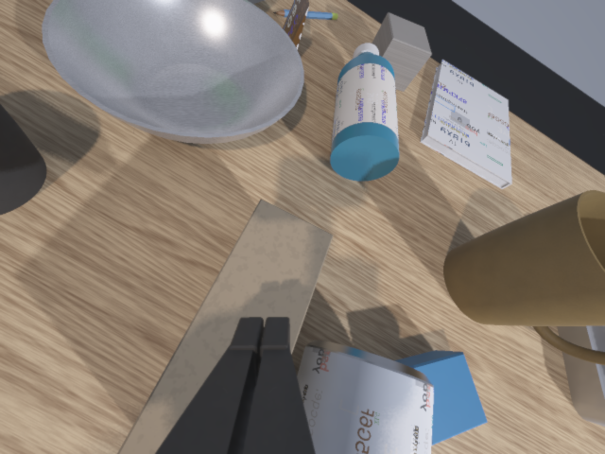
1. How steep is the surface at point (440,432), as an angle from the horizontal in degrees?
0
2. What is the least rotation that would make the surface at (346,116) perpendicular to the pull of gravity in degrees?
60
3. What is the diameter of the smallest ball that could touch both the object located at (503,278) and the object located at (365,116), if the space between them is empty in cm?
9.7
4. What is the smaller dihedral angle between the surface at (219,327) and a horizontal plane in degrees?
0
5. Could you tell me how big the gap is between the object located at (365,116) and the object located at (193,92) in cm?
4.1
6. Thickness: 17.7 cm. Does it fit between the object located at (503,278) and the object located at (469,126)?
no
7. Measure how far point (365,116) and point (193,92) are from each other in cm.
16.0
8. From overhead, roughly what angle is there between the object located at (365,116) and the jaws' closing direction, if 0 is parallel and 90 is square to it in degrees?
82
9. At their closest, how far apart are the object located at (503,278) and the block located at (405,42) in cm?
21.8
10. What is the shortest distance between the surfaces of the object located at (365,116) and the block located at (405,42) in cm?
1.2
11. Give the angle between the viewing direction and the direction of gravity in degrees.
29
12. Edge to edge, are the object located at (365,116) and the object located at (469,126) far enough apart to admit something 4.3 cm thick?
yes
